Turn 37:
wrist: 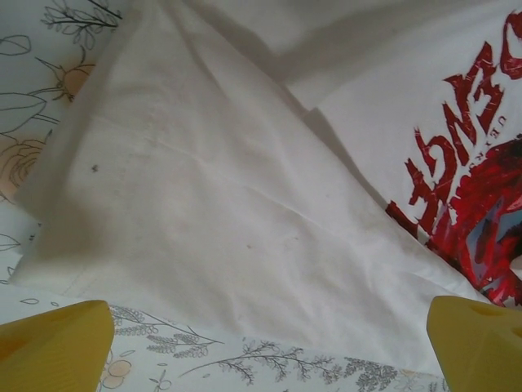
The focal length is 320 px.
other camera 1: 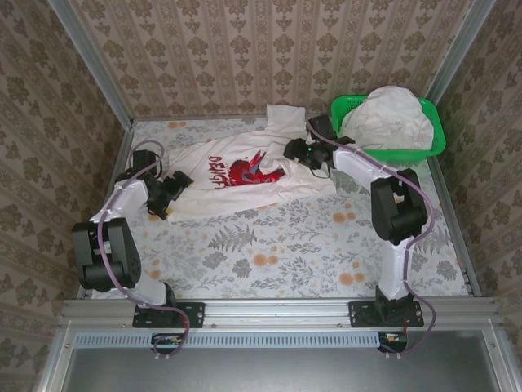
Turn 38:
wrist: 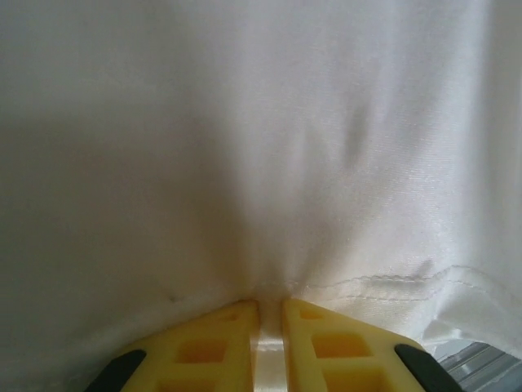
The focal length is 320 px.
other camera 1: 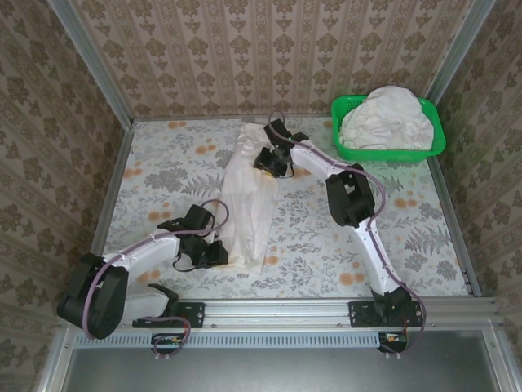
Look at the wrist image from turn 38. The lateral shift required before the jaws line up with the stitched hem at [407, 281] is 5 cm right.
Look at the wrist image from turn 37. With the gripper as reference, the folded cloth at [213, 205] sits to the left.
